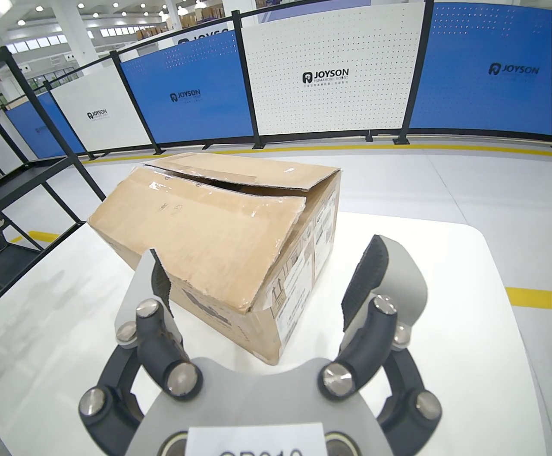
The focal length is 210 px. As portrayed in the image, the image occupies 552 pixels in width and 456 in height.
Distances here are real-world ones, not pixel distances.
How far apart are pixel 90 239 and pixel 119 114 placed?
277.2cm

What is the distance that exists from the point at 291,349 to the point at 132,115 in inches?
124.96

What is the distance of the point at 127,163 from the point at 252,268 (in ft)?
10.213

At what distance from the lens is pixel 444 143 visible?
5.848 feet

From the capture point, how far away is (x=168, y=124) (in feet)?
7.997

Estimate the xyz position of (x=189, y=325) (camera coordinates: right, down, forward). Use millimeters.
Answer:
(-126, 149, 343)

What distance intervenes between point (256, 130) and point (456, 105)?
1888 millimetres

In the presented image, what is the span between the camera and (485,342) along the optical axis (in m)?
0.253

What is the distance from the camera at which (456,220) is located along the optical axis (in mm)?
1159

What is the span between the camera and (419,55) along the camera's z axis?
1.488 m

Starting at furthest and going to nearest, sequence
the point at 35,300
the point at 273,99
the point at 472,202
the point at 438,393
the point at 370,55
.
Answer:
the point at 273,99, the point at 370,55, the point at 472,202, the point at 35,300, the point at 438,393

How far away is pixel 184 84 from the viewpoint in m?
2.064

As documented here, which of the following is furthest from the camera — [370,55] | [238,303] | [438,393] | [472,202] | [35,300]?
[370,55]

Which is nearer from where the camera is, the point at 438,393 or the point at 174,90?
the point at 438,393

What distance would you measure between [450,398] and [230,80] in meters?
2.480

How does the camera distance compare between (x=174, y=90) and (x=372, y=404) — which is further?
(x=174, y=90)

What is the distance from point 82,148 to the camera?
9.695ft

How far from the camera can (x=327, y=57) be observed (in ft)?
5.483

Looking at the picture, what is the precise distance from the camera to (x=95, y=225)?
0.984ft

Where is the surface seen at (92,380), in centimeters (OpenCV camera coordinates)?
(-26.2, 21.8, 30.5)

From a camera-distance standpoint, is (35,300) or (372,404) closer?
(372,404)

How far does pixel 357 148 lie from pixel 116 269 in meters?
2.089

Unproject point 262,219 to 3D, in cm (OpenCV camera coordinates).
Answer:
(-0.5, -1.3, 21.0)
